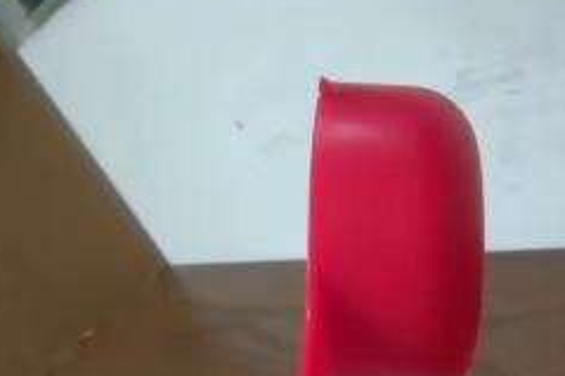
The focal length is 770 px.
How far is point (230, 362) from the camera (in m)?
0.725
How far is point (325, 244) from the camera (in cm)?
9.8
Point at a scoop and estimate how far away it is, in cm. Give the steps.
Position in the image: (395, 180)
Edge pixels: (308, 256), (480, 266)
Span in pixels = √((480 − 308)² + (266 − 256)²) = 172 px
Physical span ≈ 2.3 cm
Depth = focal length × physical span ÷ span in pixels = 770 × 2.3 ÷ 172 = 10.3 cm
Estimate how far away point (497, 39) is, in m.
0.497
